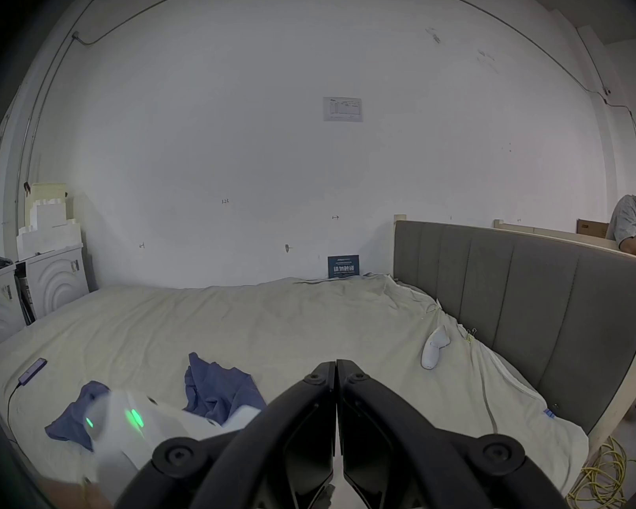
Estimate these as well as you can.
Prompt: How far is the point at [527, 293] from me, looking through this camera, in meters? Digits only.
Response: 0.303

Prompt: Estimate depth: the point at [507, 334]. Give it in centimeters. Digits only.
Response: 34.4

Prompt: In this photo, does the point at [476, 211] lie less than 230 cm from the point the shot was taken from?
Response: Yep.

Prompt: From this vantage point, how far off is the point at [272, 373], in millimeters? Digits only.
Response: 454

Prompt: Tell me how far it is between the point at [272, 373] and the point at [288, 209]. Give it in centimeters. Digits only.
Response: 90.3

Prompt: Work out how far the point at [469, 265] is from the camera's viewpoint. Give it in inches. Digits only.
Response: 20.0

